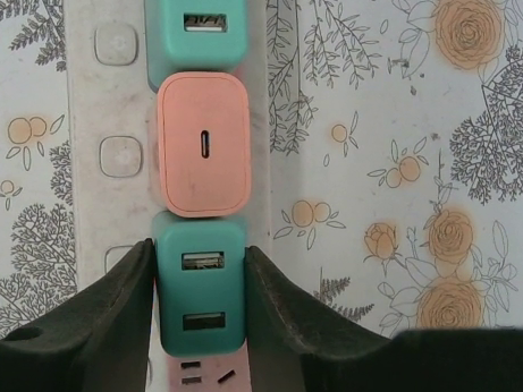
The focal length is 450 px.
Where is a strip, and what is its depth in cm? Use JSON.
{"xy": [106, 98], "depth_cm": 16.6}
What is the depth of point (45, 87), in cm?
19.1
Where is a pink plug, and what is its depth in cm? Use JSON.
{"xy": [202, 142], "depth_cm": 13.0}
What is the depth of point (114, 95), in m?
0.166
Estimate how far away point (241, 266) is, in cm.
13.2
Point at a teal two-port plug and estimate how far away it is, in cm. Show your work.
Location: (201, 297)
Opposite edges: (199, 219), (200, 355)
Size in the image = √((200 − 199)² + (355 − 219)²) = 136 px
Physical size ≈ 4.0 cm
Distance from the camera = focal length × physical size ÷ size in the image = 450 × 4.0 ÷ 136 = 13.2 cm
